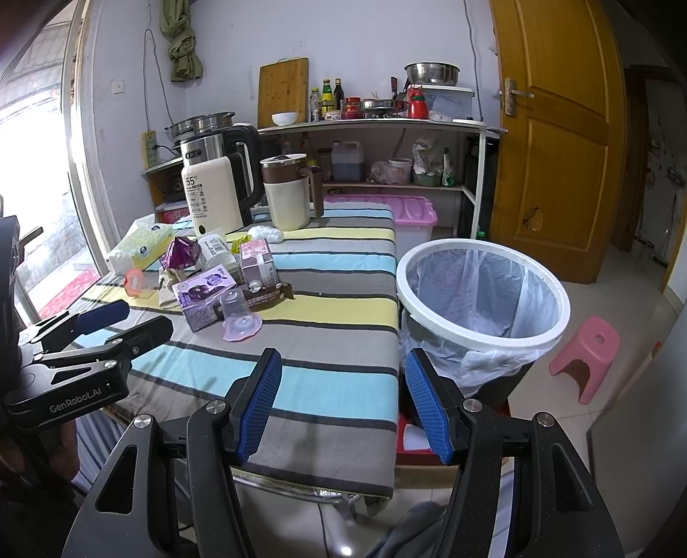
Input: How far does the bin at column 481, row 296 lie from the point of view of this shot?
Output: roughly 42.1 centimeters
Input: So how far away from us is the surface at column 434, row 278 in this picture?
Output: roughly 41.2 centimeters
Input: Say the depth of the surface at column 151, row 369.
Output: roughly 21.7 centimeters
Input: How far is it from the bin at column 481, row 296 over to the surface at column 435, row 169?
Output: roughly 98.1 centimeters
